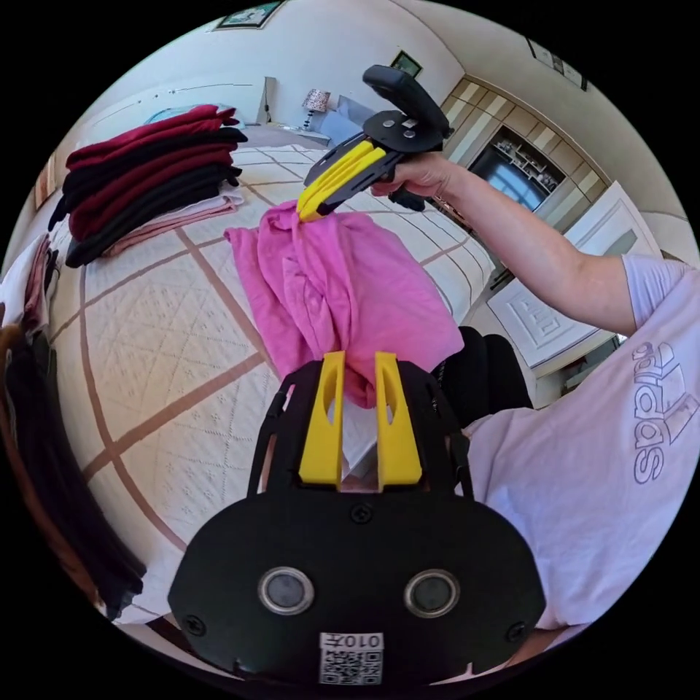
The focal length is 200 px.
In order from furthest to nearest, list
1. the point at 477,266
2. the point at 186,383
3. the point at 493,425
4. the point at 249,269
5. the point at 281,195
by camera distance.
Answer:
1. the point at 477,266
2. the point at 281,195
3. the point at 493,425
4. the point at 249,269
5. the point at 186,383

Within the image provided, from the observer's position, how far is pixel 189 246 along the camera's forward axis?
201mm

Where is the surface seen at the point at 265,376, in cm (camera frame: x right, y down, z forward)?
(-7.9, 1.8, 17.7)

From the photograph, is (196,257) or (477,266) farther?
(477,266)

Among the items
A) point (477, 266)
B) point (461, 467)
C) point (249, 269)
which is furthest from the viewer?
point (477, 266)

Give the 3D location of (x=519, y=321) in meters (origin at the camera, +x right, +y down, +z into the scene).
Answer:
(1.764, -0.375, 1.693)

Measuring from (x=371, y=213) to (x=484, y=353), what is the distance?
1.469ft

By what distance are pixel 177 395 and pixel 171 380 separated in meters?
0.015

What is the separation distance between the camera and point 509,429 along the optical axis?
23.9 cm

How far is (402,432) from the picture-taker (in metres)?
0.075

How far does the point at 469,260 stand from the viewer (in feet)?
1.805

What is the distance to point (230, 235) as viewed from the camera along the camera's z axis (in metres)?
0.197

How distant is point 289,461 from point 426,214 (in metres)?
0.851

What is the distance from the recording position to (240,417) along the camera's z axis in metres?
0.154

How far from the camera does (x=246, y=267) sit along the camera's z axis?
7.58 inches

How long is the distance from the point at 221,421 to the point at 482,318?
218.0 centimetres

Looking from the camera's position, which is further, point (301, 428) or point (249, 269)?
point (249, 269)

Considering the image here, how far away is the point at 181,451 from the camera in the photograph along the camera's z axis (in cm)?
12.1

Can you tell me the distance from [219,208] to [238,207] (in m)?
0.042

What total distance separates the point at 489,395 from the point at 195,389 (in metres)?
0.511

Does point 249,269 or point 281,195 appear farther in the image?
point 281,195

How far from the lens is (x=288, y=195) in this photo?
34.6cm

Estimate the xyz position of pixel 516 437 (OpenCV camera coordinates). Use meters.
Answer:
(0.231, 0.113, 0.216)
